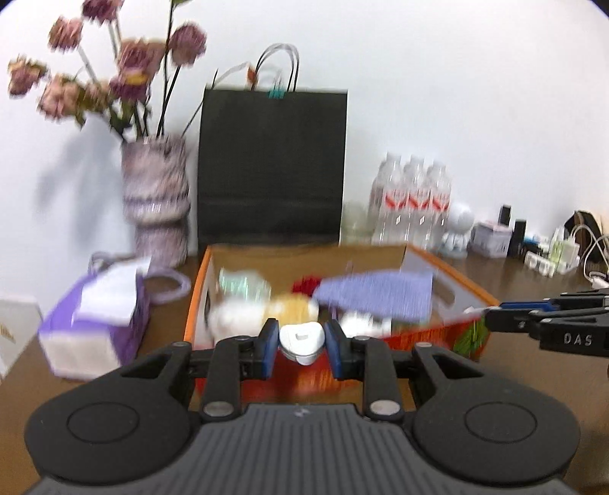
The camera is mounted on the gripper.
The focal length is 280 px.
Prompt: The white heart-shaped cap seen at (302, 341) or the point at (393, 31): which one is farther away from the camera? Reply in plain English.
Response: The point at (393, 31) is more distant.

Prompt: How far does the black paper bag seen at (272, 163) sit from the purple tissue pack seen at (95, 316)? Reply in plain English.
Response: Around 0.359 m.

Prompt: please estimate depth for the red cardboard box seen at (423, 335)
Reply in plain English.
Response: Roughly 0.237 m from the viewpoint.

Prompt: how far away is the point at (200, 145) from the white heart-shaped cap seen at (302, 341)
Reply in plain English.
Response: 0.408 m or so.

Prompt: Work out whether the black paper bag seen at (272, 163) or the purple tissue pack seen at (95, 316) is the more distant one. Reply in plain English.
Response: I think the black paper bag.

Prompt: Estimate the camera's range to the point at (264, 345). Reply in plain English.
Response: Approximately 0.104 m.

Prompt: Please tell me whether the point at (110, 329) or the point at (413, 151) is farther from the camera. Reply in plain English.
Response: The point at (413, 151) is further away.

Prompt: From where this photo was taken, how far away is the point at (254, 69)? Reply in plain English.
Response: Somewhere near 0.437 m.

